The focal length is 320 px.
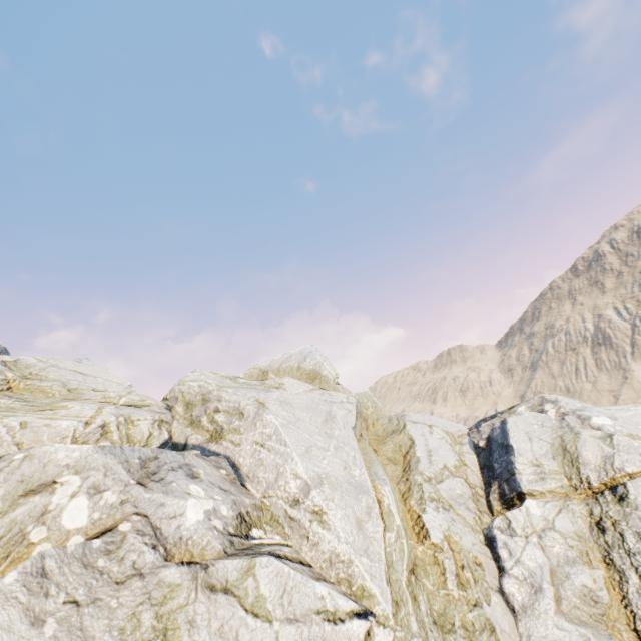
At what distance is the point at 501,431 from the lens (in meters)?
11.9

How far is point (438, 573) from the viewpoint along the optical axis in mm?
7961

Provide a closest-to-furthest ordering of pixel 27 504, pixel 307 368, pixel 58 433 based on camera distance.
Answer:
pixel 27 504
pixel 58 433
pixel 307 368

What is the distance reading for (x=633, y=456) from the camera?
28.9 ft

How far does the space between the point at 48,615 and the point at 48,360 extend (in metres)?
11.2

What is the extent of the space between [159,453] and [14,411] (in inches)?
177

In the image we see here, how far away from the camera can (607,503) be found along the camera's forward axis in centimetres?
838

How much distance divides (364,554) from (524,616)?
399cm

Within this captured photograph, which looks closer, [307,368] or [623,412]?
[307,368]

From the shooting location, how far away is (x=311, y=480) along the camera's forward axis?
830cm

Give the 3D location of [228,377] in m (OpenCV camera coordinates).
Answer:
(-3.76, 2.32, 13.16)

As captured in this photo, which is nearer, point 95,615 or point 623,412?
point 95,615

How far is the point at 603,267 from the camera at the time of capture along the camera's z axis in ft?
255

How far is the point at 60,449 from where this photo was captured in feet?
23.7

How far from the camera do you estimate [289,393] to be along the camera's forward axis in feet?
38.0

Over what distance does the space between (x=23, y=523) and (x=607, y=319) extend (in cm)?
8375

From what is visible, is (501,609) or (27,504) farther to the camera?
(501,609)

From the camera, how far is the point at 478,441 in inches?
527

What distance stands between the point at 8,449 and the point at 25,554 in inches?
132

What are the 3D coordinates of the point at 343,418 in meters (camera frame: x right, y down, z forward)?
(0.81, 3.53, 11.57)

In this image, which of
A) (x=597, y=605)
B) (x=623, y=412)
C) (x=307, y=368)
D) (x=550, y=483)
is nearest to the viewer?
(x=597, y=605)

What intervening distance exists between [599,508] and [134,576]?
10994mm

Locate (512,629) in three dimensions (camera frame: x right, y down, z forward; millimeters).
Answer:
(4273, 6884, 7141)
